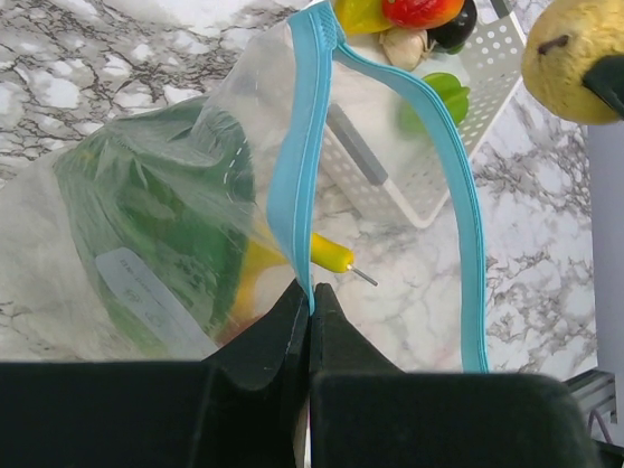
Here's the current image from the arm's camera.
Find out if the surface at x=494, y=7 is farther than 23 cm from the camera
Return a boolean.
true
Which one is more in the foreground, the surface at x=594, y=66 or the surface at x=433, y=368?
the surface at x=594, y=66
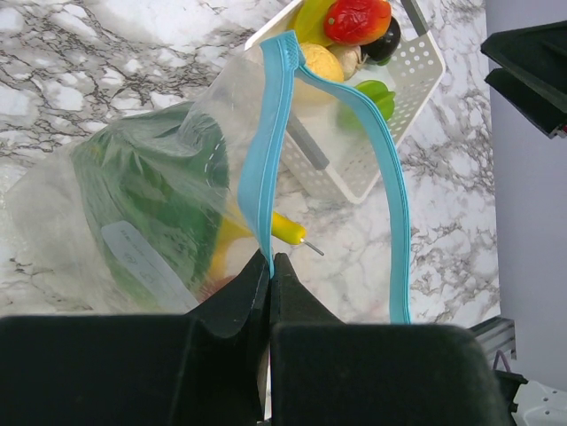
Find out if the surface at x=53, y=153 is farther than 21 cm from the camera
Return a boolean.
true
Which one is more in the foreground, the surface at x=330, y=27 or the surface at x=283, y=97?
the surface at x=283, y=97
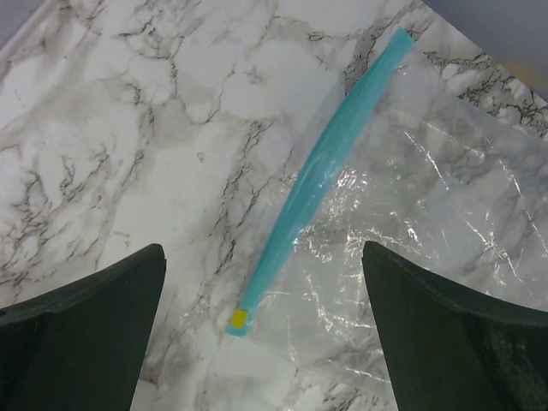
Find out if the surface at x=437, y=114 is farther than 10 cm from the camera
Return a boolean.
true
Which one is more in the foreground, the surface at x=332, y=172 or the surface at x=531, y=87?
the surface at x=332, y=172
